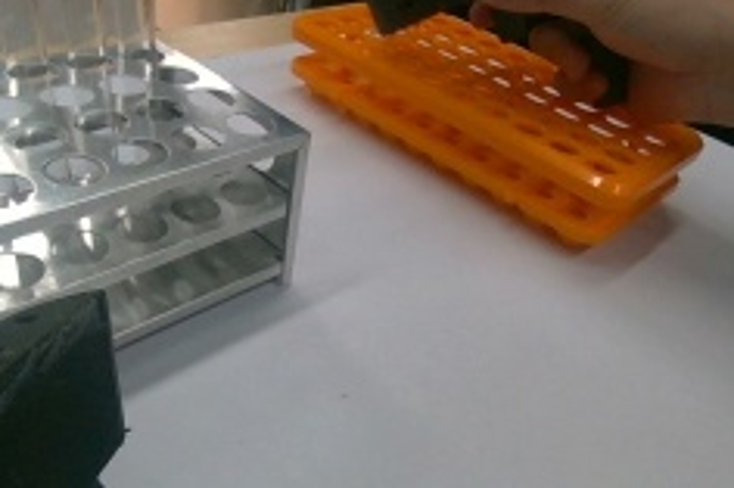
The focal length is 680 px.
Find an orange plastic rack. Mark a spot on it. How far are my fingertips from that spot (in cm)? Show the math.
Where the fingertips would meet: at (439, 313), depth ≈ 11.2 cm
Orange plastic rack: at (446, 88), depth ≈ 38.8 cm
Forward = object depth − fingertip depth = 38.8 − 11.2 = 27.6 cm
Right of the fingertips ≈ 2.9 cm
Down from the fingertips ≈ -12.5 cm
Distance = √(forward² + right² + down²) = √(27.6² + 2.9² + (-12.5)²) = 30.4 cm
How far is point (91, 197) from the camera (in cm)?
20.3
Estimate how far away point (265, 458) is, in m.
0.230
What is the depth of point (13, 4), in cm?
24.2
